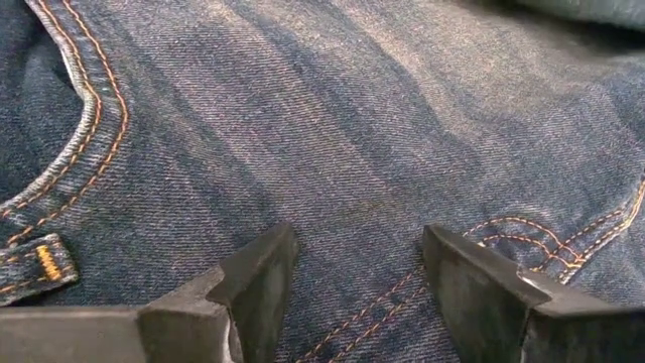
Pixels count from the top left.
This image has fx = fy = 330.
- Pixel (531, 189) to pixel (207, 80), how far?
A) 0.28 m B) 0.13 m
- B)
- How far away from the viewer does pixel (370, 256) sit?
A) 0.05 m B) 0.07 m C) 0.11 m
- C)
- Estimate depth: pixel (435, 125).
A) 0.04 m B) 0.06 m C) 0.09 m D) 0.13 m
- D)
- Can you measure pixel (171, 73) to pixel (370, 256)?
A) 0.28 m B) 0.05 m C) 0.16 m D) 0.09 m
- D)
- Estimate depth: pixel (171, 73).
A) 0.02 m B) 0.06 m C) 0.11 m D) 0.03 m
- C)
